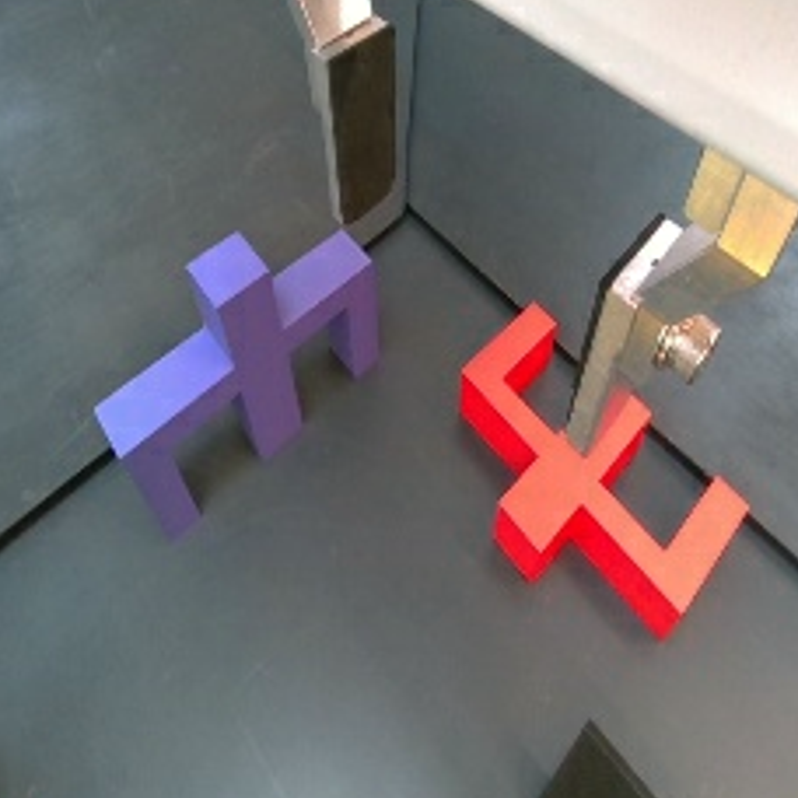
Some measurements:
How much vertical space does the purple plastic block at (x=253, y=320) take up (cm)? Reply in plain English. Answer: It stands 10.0 cm high.
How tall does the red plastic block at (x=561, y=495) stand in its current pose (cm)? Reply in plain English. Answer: It's 3.1 cm tall.
